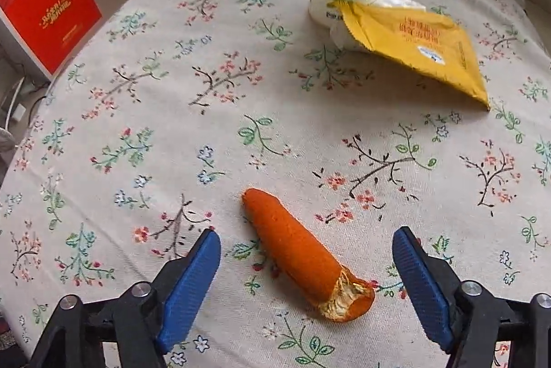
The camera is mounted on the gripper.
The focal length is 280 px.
Operator: Not the length, the width: how wide is the orange scrap? Give it in cm. Just the number.
Robot: 2.1
Operator: Given the orange scrap and the yellow wrapper, return the one farther from the camera.
Robot: yellow wrapper
